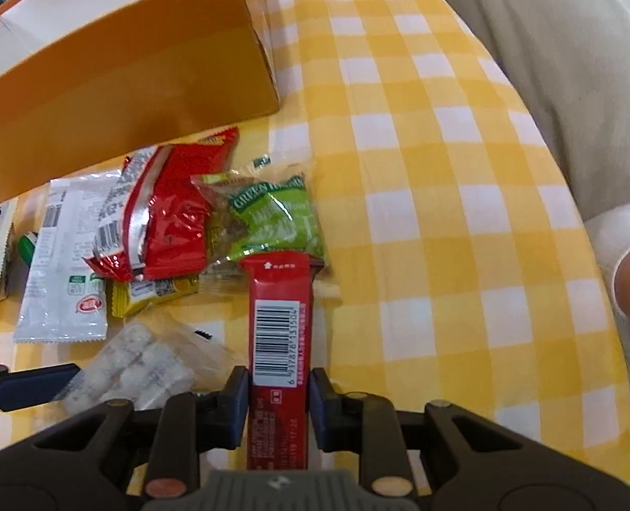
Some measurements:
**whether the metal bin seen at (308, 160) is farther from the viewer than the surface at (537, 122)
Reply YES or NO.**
I can't answer that: there isn't a metal bin in the photo.

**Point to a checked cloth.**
(439, 196)

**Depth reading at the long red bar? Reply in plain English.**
In this image, the depth of the long red bar is roughly 13.6 cm.

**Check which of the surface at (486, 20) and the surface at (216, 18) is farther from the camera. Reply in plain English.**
Measured from the camera, the farther of the surface at (486, 20) and the surface at (216, 18) is the surface at (486, 20).

